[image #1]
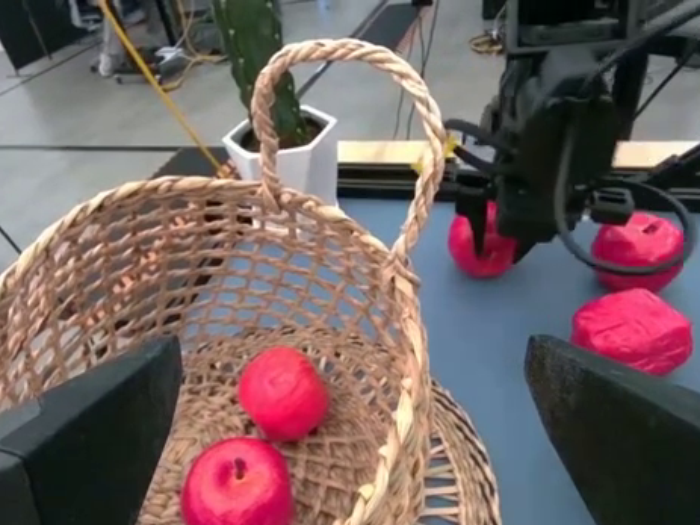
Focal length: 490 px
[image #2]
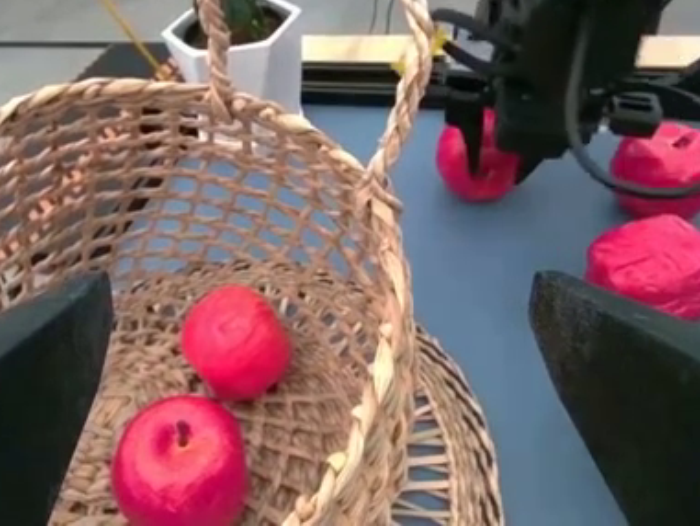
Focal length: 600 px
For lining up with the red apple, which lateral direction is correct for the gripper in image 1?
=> left
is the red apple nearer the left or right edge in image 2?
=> left
